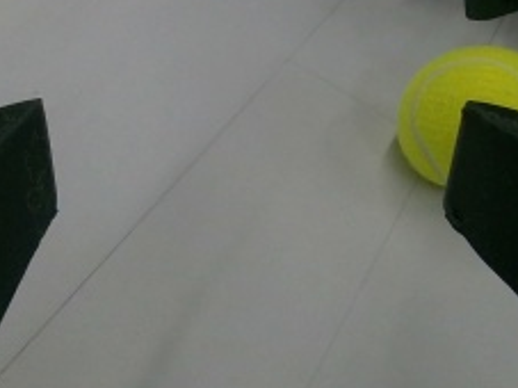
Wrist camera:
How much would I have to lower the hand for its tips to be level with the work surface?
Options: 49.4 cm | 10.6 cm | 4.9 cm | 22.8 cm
10.6 cm
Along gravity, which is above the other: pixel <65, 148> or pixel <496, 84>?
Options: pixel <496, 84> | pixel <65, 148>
pixel <496, 84>
